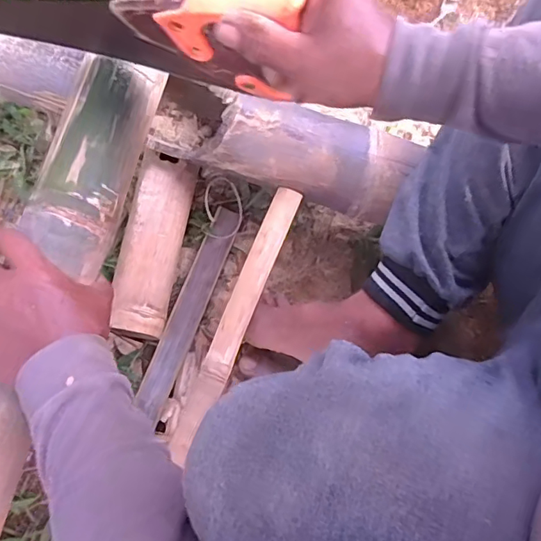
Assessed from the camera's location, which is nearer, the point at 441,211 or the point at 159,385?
the point at 441,211

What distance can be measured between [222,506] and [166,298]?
399 millimetres

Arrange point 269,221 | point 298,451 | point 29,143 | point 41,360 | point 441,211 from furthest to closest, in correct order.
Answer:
point 29,143 → point 269,221 → point 441,211 → point 41,360 → point 298,451

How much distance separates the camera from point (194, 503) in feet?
0.735

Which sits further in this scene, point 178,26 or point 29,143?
point 29,143

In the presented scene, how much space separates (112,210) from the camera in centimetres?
44.5

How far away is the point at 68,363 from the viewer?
0.353 m

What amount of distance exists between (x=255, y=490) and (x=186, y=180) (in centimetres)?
46.8

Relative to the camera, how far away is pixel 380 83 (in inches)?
12.59

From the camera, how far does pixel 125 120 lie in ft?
1.485

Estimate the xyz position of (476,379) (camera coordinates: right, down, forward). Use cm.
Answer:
(11.9, 6.4, 30.3)

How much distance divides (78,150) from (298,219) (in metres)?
0.312

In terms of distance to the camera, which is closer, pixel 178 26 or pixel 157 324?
pixel 178 26

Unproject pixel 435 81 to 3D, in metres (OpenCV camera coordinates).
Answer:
(0.099, -0.114, 0.316)

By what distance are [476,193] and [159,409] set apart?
410mm

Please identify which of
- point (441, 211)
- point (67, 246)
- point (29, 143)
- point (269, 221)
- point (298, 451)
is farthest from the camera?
point (29, 143)

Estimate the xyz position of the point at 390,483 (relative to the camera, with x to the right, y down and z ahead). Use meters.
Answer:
(0.043, 0.078, 0.186)

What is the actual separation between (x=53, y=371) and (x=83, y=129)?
0.706 ft

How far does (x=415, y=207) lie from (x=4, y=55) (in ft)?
1.493

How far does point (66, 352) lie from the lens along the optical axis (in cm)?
36.0

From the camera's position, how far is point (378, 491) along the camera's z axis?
0.184m

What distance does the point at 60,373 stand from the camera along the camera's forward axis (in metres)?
0.348

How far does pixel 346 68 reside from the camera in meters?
0.316
